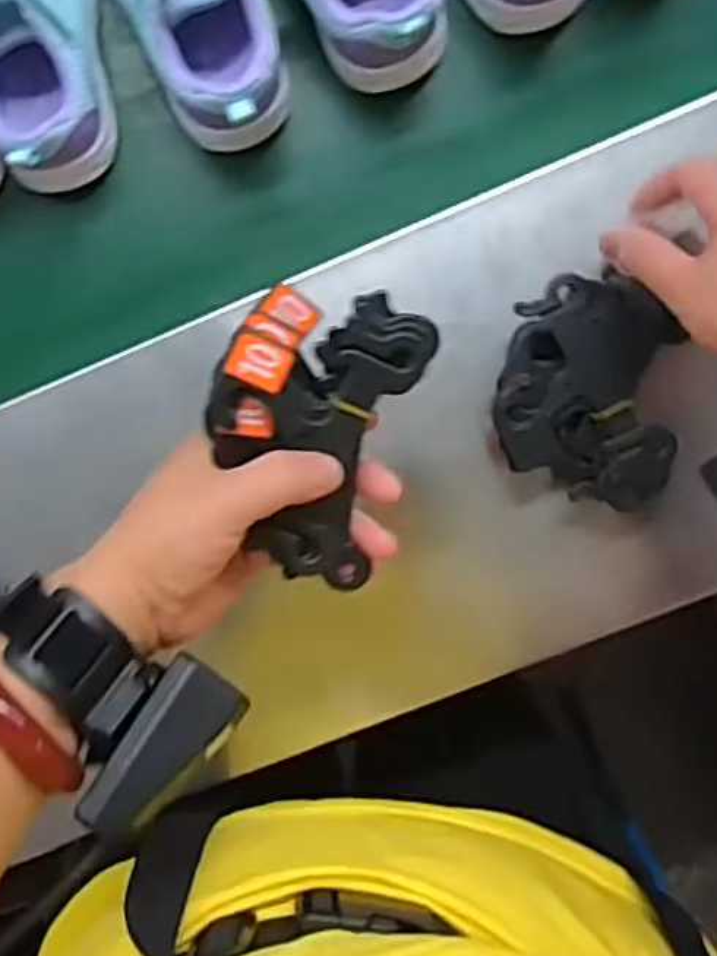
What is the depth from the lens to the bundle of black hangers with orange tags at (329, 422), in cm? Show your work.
Edge pixels: (381, 290), (293, 580)
Real size across the view ≈ 12.4 cm
Size in the image = √((381 − 293)² + (580 − 290)²) = 303 px
Focal length ≈ 870 px
Depth = focal length × real size / size in the image = 870 × 12.4 / 303 = 35.6 cm
